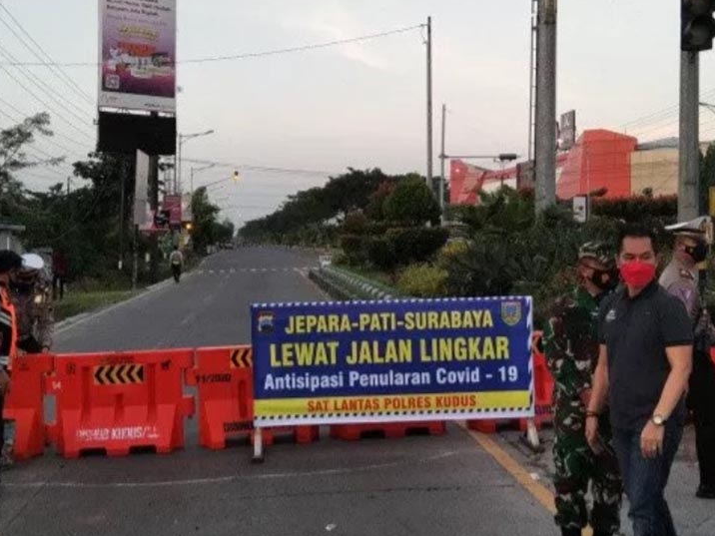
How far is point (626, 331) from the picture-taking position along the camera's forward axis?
496 cm

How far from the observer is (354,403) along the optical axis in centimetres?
923

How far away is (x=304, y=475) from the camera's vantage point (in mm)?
8211

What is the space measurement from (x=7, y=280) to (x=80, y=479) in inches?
63.9

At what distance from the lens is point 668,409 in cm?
476

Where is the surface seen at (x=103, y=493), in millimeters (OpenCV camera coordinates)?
(-1825, 1620, 7772)

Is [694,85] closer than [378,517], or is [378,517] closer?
[378,517]

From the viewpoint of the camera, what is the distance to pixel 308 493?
25.0 feet

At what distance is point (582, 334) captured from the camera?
569cm

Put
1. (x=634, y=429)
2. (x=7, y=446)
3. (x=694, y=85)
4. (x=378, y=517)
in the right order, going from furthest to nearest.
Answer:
(x=694, y=85) → (x=7, y=446) → (x=378, y=517) → (x=634, y=429)

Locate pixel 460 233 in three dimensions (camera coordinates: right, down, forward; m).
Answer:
(2.53, -0.85, 26.79)

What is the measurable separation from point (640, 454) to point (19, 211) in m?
40.9

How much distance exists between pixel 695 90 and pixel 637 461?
6.60m

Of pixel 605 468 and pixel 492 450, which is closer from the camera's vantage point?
pixel 605 468

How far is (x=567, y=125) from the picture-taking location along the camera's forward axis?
18.4 m

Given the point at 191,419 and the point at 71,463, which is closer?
the point at 71,463

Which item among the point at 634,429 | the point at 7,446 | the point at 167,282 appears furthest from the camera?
the point at 167,282

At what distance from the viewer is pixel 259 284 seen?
4319 centimetres

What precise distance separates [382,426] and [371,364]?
74cm

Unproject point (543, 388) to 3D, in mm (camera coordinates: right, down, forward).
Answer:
(1701, 1105, 9976)

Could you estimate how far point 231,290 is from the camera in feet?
127

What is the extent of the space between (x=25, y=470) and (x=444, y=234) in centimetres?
2422

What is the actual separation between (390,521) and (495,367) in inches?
114
